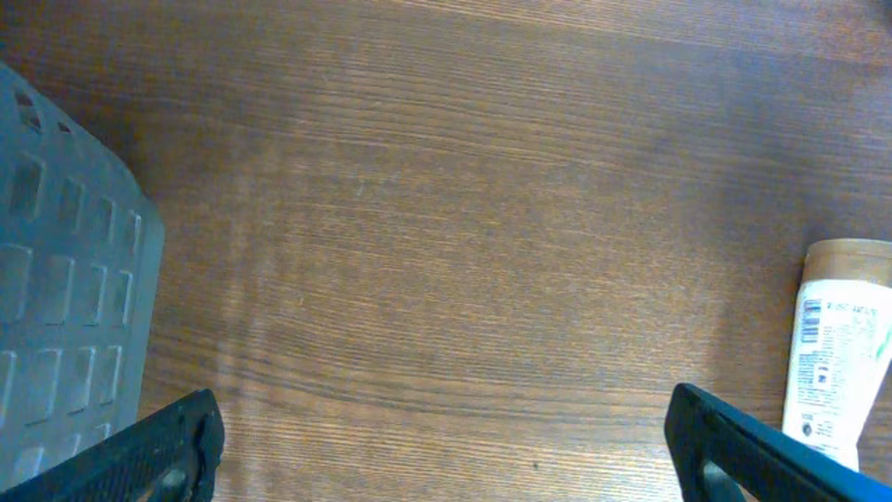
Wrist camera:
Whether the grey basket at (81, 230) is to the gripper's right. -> No.
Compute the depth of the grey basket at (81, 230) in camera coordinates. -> 0.200 meters.
